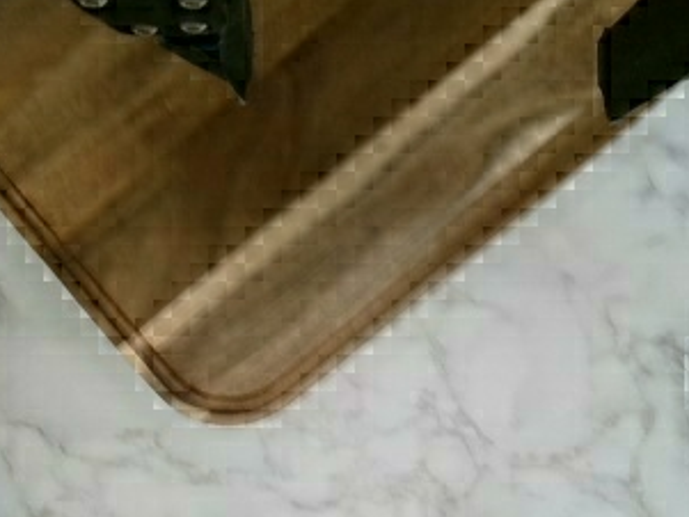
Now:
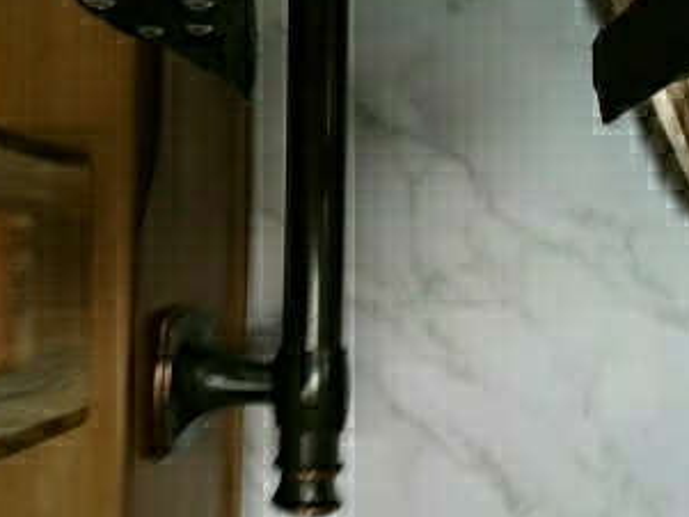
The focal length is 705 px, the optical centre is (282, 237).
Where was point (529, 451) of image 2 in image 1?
out of view
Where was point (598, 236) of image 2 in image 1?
[138, 445]
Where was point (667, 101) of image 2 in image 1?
[133, 351]
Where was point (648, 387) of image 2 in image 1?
out of view
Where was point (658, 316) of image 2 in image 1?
[193, 485]
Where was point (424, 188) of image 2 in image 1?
[14, 454]
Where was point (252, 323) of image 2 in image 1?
out of view
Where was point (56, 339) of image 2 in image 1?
out of view
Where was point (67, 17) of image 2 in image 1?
out of view
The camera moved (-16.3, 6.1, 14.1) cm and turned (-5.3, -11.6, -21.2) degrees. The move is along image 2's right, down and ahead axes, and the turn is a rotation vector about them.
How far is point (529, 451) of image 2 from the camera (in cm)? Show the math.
Same point in image 1: out of view, so can't triangulate
Estimated depth ≈ 30.0 cm
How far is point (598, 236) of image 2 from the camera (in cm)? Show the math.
Same point in image 1: (138, 445)
Lens distortion: small
Corrected for the turn = (138, 445) rotated by (5.3, 11.6, 21.2) degrees = (231, 335)
Shift in x = 231 − 598 = -367 px
Pixels from centre = 231 − 282 = -51 px
Depth = (focal length × move right − pixels from centre × move ahead) ÷ shift = (705 × (-16.3) − (-51) × 14.1) ÷ (-367) = (-11491.5 − (-719.1)) ÷ (-367) = -10772.4 ÷ (-367) = 29.4 cm
